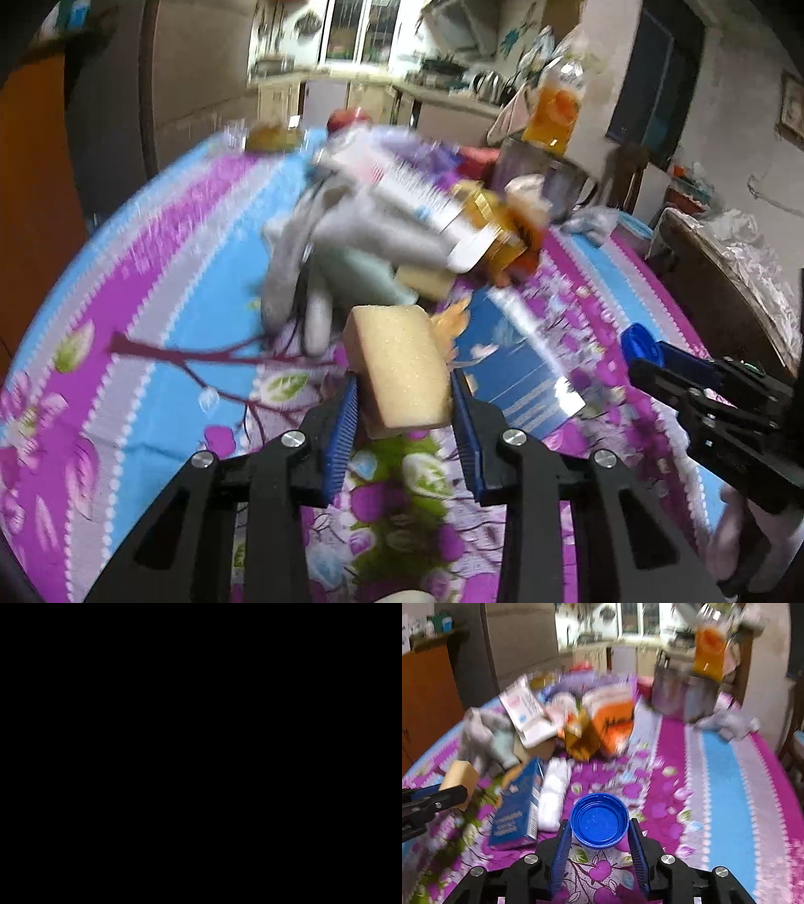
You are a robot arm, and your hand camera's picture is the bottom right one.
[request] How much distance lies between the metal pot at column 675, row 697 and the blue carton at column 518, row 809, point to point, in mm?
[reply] From the metal pot at column 675, row 697 to the blue carton at column 518, row 809 it is 290 mm.
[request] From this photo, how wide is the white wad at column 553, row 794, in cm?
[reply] The white wad at column 553, row 794 has a width of 2 cm.
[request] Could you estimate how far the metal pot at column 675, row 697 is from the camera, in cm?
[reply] Looking through the camera, the metal pot at column 675, row 697 is about 28 cm away.
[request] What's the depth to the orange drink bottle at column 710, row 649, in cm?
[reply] Seen from the camera, the orange drink bottle at column 710, row 649 lies at a depth of 29 cm.
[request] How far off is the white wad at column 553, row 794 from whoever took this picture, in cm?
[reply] The camera sees the white wad at column 553, row 794 at a depth of 17 cm.
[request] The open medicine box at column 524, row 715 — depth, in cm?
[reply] In camera coordinates, the open medicine box at column 524, row 715 has a depth of 20 cm.
